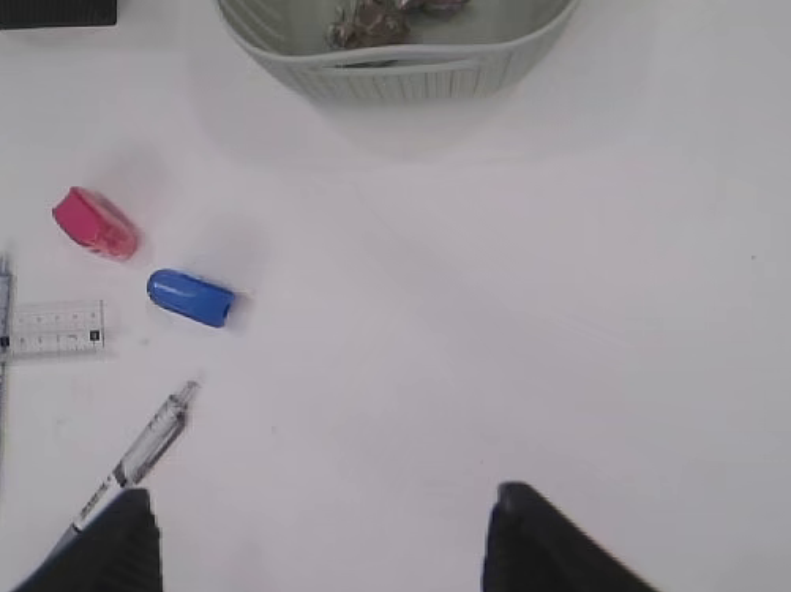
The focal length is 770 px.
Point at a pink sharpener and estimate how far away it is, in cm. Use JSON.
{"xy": [95, 224], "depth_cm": 37.7}
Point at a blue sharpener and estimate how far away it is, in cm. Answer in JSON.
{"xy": [180, 292], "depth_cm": 36.9}
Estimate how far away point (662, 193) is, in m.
0.369
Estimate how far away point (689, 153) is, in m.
0.367
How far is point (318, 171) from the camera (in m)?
0.397
